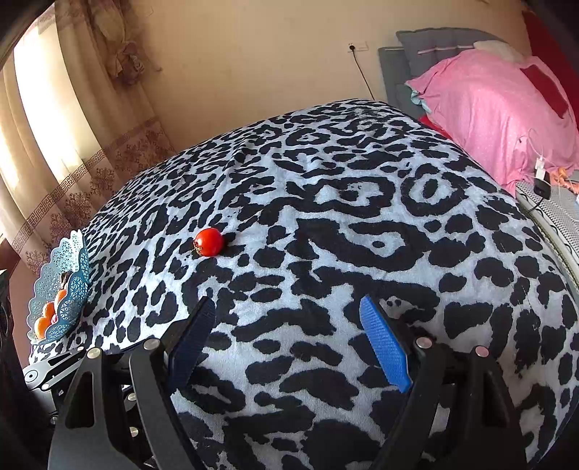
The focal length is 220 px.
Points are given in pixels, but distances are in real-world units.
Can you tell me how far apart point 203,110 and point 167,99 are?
31.0 centimetres

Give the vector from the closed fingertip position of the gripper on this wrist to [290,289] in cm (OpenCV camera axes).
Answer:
(0.1, -0.1, 2.5)

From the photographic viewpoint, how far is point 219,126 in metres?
1.438

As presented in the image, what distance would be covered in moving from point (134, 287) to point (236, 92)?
153.0cm

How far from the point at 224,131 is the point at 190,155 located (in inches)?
47.90

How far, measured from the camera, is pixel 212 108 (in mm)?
1336

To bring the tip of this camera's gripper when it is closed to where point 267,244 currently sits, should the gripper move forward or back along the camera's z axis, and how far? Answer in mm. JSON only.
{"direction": "forward", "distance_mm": 60}

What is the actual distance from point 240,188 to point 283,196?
0.063 metres

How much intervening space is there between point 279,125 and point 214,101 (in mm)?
1279

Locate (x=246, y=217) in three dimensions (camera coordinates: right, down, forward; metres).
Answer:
(-0.041, -0.022, 0.224)

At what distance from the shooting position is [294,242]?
182 millimetres

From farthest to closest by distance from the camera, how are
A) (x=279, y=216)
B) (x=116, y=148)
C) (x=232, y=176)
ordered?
(x=116, y=148)
(x=232, y=176)
(x=279, y=216)

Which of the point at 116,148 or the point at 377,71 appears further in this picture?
the point at 377,71

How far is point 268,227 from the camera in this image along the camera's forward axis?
7.95 inches

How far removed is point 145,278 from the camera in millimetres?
209

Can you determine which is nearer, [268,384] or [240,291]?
[268,384]

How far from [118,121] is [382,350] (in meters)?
1.530

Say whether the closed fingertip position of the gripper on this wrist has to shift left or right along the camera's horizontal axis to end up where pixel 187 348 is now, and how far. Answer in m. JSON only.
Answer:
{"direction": "left", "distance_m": 0.042}

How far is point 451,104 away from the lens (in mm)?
752

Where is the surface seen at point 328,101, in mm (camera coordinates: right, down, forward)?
(289, -966, 1333)

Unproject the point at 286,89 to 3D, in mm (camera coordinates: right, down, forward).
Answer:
(-5, -1026, 1291)

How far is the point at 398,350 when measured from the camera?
6.9cm

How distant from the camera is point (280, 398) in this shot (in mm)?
104

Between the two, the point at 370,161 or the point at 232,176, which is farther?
the point at 232,176

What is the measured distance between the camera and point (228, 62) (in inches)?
44.22

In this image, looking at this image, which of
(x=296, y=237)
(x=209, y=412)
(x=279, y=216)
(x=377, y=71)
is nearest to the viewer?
(x=209, y=412)

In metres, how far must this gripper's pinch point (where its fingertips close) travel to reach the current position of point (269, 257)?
0.056
